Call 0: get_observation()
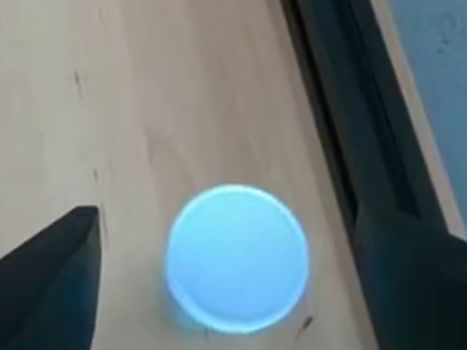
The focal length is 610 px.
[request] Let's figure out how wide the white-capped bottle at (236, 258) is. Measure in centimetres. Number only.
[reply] 2.7
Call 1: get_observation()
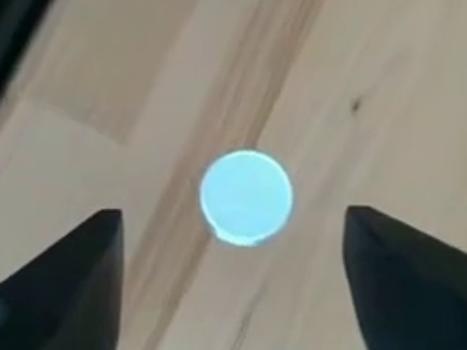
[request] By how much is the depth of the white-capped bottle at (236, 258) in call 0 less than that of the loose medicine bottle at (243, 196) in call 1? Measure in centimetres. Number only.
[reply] 6.5
